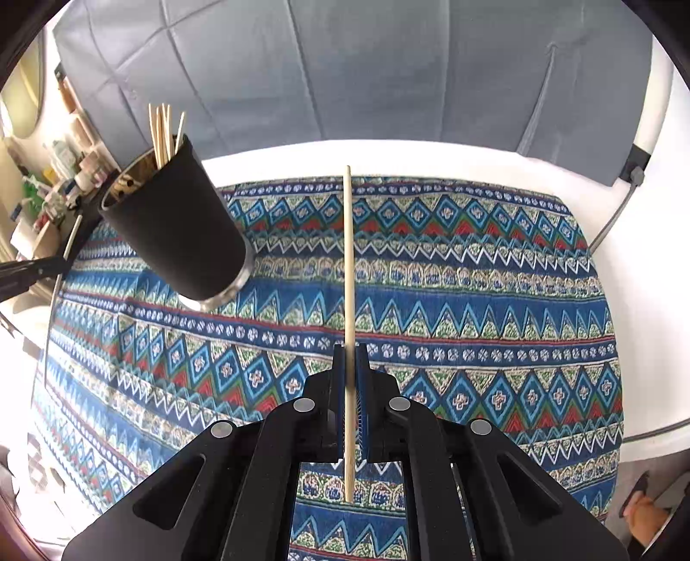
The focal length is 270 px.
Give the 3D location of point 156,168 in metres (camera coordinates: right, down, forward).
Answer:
(-0.198, -0.125, 0.209)

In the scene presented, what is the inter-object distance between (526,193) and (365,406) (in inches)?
14.75

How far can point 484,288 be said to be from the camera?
0.802ft

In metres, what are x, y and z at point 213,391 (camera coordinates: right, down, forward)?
(-0.129, 0.103, 0.226)

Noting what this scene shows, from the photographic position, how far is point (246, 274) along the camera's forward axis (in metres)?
0.289

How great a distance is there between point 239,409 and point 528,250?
351 mm

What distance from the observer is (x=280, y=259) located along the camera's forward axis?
0.297 metres

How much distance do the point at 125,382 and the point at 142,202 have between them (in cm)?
23.8

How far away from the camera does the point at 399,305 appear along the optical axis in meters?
0.250

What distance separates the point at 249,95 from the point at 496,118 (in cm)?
39.4

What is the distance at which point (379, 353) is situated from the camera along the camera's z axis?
0.228 m

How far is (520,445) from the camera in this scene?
0.162m

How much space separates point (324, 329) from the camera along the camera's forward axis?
0.800ft

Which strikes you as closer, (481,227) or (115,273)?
(481,227)

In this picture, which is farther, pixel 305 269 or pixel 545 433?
pixel 305 269

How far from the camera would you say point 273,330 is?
0.831 ft

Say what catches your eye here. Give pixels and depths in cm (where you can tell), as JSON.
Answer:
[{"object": "white table", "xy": [638, 259]}, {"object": "patterned cloth", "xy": [475, 302], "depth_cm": 23.8}, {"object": "grey padded panel", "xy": [345, 74], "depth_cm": 29.2}, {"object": "wooden chopstick", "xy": [348, 259]}, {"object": "black cup", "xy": [181, 225], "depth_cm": 19.4}]

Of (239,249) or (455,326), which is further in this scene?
(239,249)
